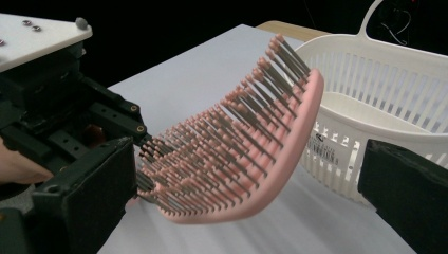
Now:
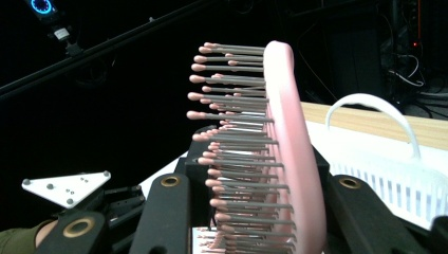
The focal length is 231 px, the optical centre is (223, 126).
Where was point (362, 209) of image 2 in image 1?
on the gripper
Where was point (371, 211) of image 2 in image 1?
on the gripper
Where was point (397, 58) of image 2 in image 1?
[392, 11]
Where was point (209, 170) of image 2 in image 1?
moved
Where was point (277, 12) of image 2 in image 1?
out of view
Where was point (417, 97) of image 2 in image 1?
hidden
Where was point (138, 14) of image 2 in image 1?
out of view
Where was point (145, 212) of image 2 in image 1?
on the gripper
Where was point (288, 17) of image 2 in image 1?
out of view
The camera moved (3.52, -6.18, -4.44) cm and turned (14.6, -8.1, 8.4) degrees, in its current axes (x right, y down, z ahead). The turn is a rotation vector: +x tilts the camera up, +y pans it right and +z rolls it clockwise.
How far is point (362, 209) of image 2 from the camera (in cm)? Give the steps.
Same point in image 1: it moves with the camera, so can't triangulate
Depth ≈ 5.9 cm
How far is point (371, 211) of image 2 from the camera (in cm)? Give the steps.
Same point in image 1: it moves with the camera, so can't triangulate
Depth ≈ 5.8 cm
